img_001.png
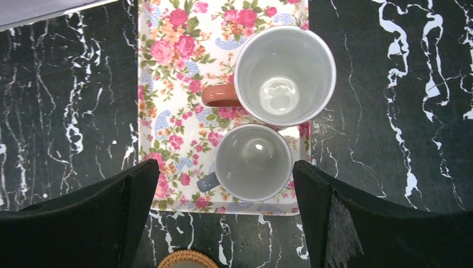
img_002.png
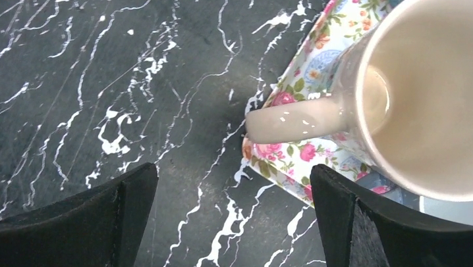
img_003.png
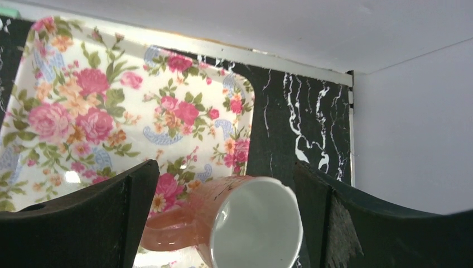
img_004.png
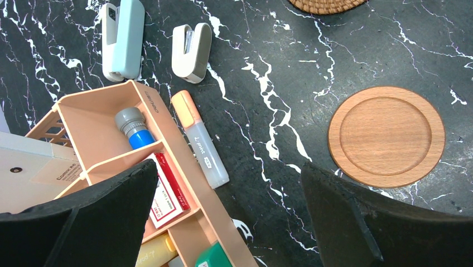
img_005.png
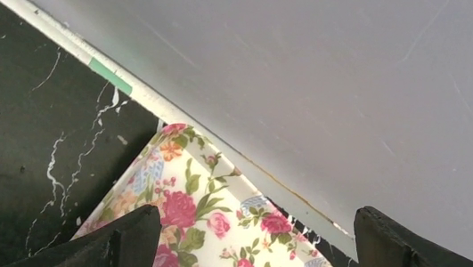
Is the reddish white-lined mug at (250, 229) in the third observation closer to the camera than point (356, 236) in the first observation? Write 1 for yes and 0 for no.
0
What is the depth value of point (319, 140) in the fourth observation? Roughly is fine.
approximately 9in
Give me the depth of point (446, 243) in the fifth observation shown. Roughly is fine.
approximately 13in
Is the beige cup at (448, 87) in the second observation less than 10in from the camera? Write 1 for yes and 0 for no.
1
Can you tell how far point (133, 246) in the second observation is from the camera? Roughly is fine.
approximately 5in
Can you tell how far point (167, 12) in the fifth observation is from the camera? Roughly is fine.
approximately 8in
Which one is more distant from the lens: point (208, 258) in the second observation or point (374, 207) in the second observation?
point (208, 258) in the second observation
